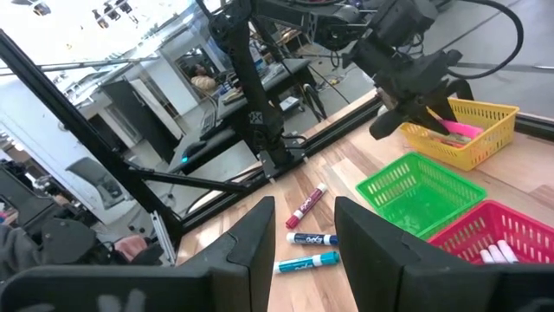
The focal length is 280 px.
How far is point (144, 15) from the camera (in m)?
4.005
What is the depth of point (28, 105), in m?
3.377
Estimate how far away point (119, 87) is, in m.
3.772
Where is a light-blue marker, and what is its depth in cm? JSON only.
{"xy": [325, 259], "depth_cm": 42.4}
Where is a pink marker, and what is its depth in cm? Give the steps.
Pixel: (316, 195)
Edges: (288, 227), (325, 184)
Size in the image = sqrt((325 - 288)^2 + (227 - 184)^2) = 57 px
Physical size ≈ 11.8 cm
Distance from the camera = focal length * physical size / size in the image = 280 * 11.8 / 57 = 58.0 cm
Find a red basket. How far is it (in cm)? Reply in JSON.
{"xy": [491, 224], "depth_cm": 31.1}
